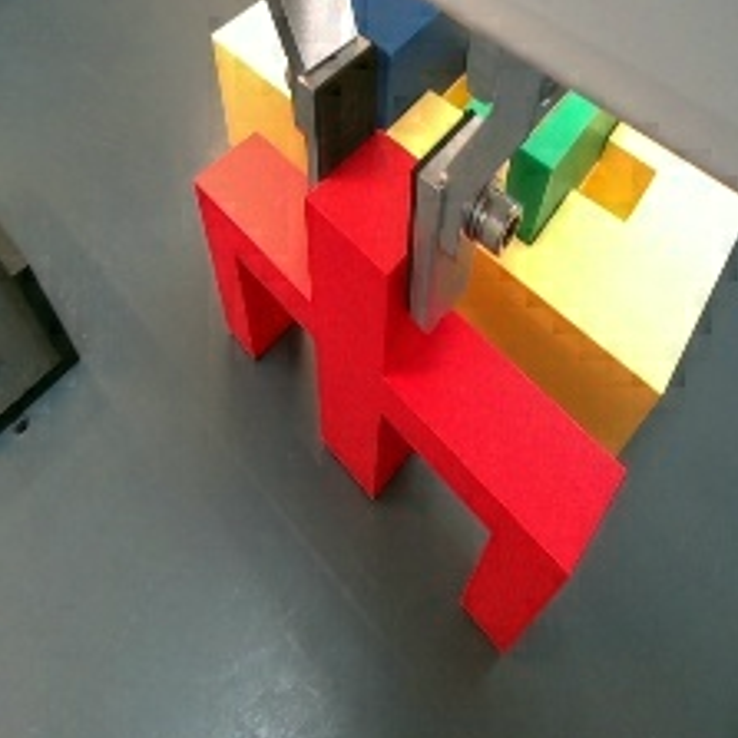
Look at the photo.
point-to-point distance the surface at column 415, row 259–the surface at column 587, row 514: 7.0 centimeters.
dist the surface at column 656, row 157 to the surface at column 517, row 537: 15.2 centimeters.
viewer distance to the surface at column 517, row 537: 14.3 centimeters.
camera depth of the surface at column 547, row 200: 18.7 centimeters.
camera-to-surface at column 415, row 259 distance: 13.2 centimeters.
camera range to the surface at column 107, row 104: 30.6 centimeters.
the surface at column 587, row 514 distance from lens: 14.1 centimeters.
